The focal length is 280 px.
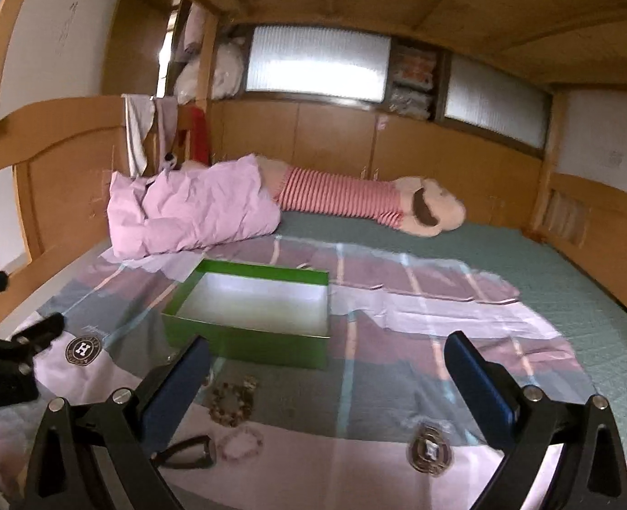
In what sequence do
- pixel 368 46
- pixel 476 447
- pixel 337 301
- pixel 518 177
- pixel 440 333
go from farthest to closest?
pixel 518 177 → pixel 368 46 → pixel 337 301 → pixel 440 333 → pixel 476 447

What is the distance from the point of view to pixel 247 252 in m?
0.777

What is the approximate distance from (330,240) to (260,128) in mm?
743

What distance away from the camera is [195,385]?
9.1cm

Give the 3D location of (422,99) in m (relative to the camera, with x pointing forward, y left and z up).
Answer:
(1.346, -0.617, 0.900)

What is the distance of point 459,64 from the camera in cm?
105.5

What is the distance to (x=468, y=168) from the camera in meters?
1.254

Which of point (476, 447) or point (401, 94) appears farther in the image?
point (401, 94)

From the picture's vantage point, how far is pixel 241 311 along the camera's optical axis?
0.542 meters

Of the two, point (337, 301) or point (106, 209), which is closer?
point (337, 301)

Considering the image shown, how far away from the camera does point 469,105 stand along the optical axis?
1150mm

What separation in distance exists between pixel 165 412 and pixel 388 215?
1110 millimetres

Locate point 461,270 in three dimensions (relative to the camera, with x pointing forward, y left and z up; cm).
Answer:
(77.5, -45.1, -4.6)

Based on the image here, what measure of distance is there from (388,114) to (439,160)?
1.134 ft

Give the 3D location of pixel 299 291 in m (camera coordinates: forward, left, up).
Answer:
(0.592, 0.029, -0.078)

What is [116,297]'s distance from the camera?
0.508 m

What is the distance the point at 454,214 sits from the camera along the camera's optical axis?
1086 mm

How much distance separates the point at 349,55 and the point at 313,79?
225 millimetres

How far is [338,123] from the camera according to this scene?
48.50 inches

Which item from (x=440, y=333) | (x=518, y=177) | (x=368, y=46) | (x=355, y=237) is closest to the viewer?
(x=440, y=333)

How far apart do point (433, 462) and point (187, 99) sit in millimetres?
1598

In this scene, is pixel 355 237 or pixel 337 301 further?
pixel 355 237

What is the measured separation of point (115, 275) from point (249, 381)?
0.469 metres
